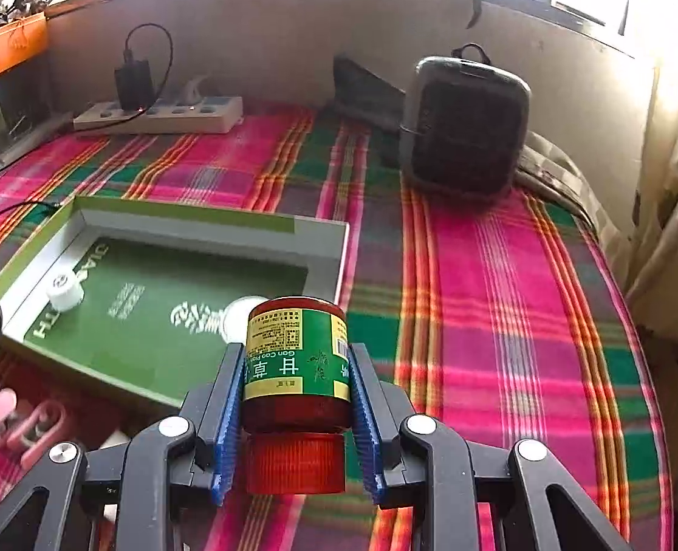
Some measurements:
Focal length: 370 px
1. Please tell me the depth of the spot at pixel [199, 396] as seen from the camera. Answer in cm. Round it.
9 centimeters.
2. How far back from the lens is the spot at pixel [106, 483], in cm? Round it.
6 centimeters from the camera.
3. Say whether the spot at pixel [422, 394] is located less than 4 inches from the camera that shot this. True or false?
False
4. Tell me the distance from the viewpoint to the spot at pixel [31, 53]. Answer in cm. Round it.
The camera is 37 centimeters from the spot at pixel [31, 53].
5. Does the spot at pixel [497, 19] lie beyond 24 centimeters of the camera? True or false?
True
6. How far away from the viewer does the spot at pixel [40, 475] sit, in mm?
50 millimeters or so.
